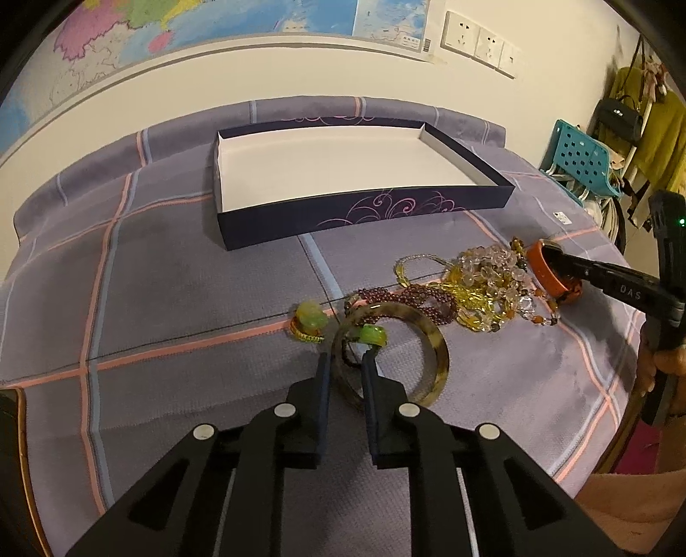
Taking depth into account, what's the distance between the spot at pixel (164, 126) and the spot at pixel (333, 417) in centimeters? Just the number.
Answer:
40.8
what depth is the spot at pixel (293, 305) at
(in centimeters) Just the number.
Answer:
14.8
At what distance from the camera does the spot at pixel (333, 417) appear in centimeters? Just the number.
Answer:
11.4
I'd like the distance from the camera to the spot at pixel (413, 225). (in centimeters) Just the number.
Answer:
20.7
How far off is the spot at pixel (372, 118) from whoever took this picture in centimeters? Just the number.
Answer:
30.0
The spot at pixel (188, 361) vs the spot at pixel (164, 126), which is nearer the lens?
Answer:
spot at pixel (188, 361)
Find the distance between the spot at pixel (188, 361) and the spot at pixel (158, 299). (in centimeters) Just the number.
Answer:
5.2
